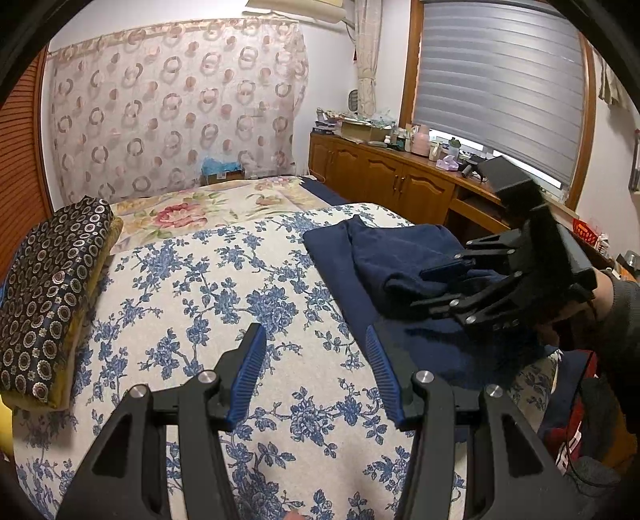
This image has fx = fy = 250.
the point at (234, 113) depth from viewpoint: 66 inches
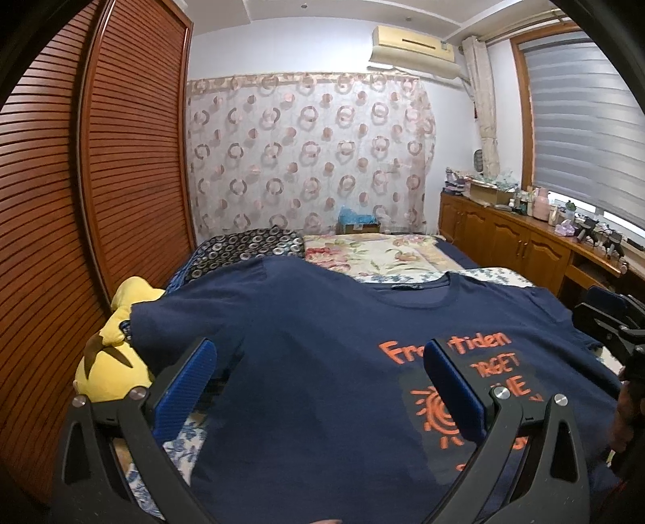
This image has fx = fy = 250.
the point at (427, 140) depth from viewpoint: 78 inches
